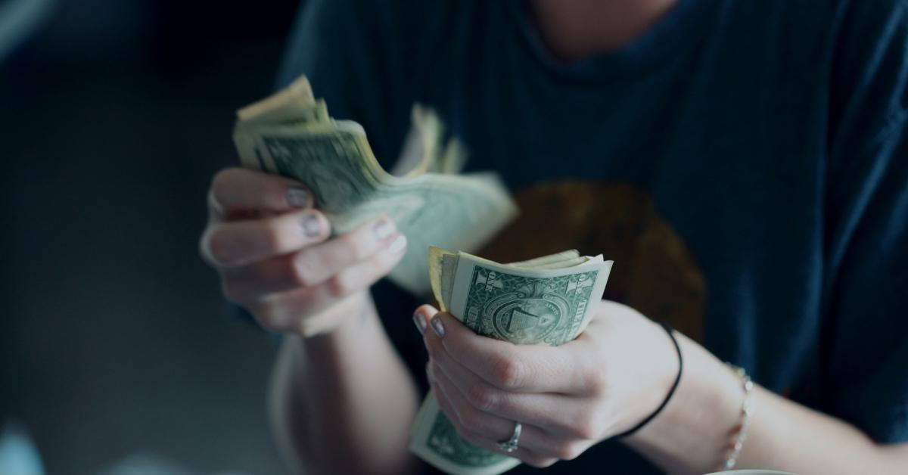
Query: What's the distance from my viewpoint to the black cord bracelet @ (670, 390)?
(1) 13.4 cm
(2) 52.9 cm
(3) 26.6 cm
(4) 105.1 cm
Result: (2)
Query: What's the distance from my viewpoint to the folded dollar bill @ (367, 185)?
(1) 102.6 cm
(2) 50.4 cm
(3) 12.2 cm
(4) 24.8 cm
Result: (2)
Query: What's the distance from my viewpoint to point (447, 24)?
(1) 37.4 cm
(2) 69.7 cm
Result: (2)
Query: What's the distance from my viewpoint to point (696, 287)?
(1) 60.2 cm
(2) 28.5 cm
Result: (1)
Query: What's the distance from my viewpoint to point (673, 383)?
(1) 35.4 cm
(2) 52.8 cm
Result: (2)
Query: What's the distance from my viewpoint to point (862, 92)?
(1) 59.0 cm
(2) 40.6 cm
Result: (1)
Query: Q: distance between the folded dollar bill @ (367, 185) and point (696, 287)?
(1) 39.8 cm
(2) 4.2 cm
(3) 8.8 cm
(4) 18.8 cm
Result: (4)
